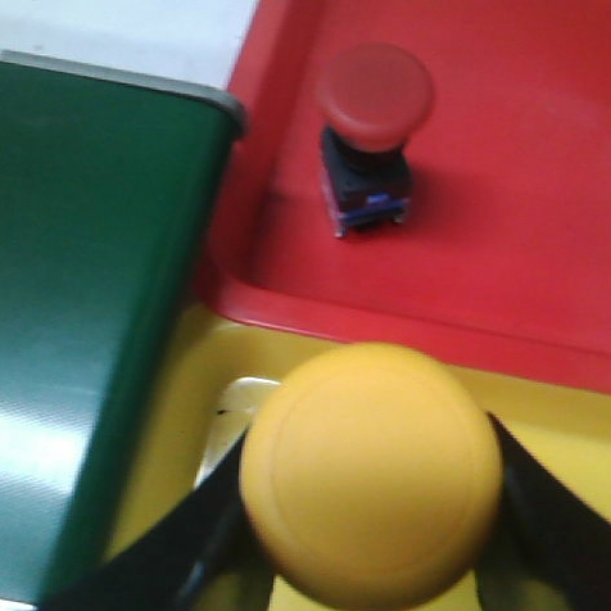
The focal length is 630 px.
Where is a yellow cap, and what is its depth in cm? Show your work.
Position in the image: (372, 469)
Opposite edges: (280, 388), (464, 572)
Size in the image = sqrt((464 - 280)**2 + (572 - 388)**2) = 260 px
True size ~ 3.6 cm
Distance from the camera = focal length * true size / size in the image = 630 * 3.6 / 260 = 8.7 cm
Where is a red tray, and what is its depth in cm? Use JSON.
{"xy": [589, 244], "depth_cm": 27.2}
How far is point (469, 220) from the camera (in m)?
0.271
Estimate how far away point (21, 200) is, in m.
0.188
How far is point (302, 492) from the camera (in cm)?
8.5
